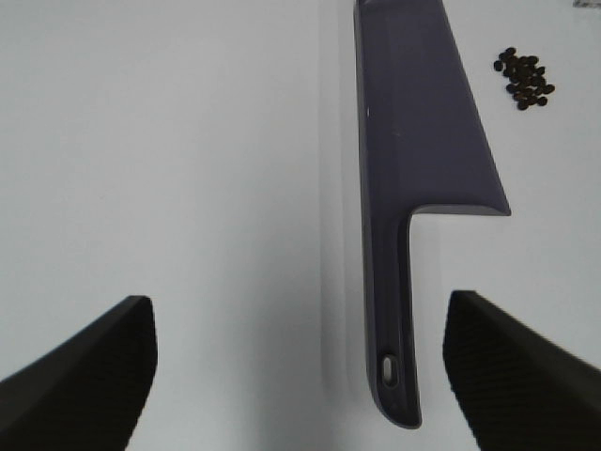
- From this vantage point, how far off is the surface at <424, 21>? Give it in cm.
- about 42.7 cm
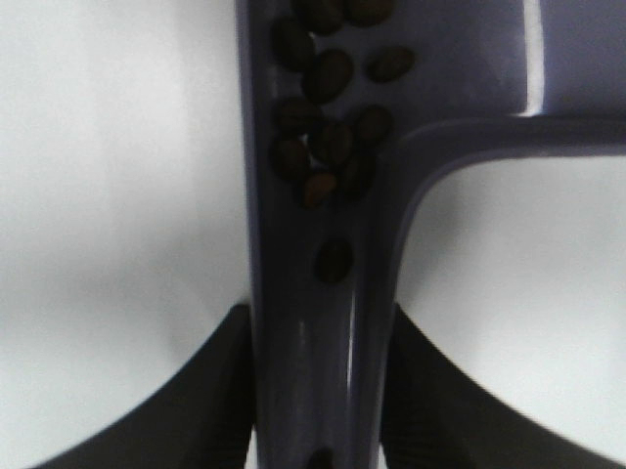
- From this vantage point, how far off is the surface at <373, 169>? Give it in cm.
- about 12.2 cm
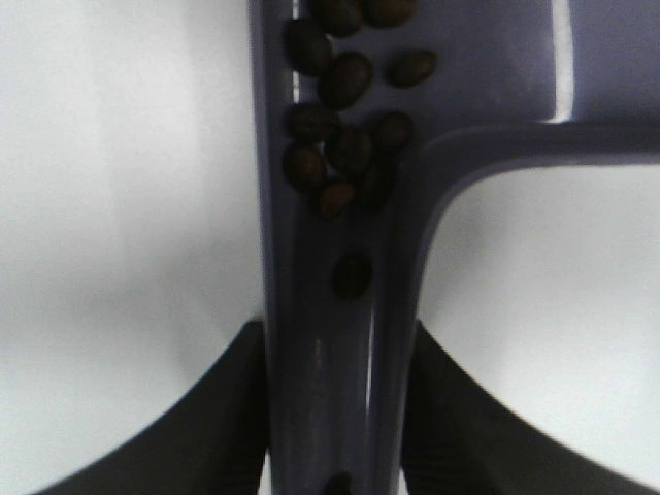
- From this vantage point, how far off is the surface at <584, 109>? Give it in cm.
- about 12.8 cm
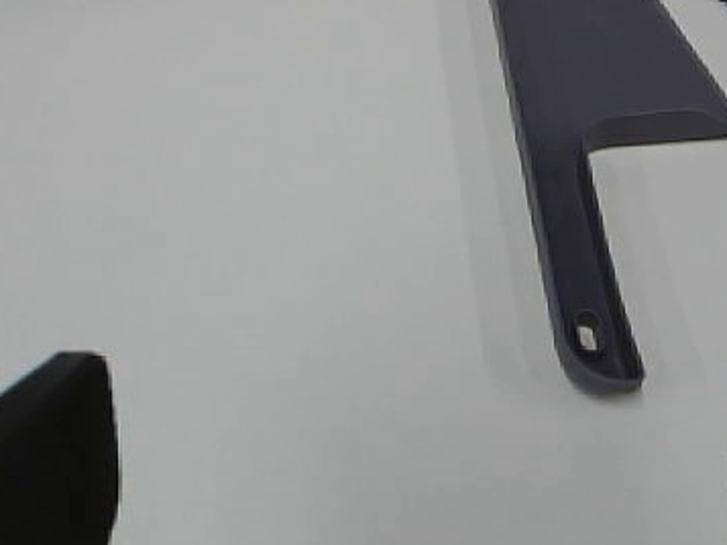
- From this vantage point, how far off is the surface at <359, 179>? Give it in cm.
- about 49.1 cm
